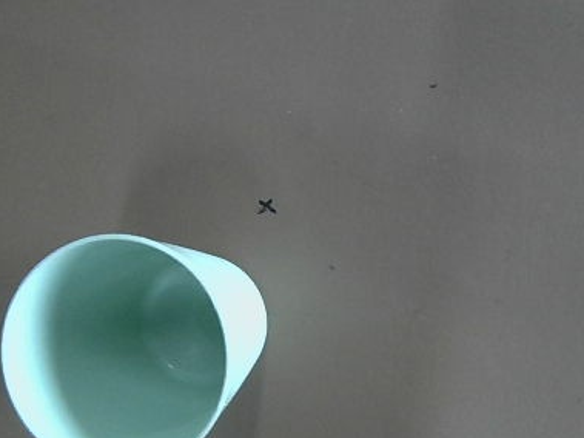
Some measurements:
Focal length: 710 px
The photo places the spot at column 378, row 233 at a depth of 29.3 cm.
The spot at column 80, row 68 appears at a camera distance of 32.1 cm.
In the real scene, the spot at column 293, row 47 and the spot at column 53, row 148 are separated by 11.4 cm, point to point.
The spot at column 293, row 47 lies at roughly 30.1 cm from the camera.
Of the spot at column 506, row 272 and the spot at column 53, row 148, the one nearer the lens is the spot at column 506, row 272.
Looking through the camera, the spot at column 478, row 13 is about 28.4 cm away.
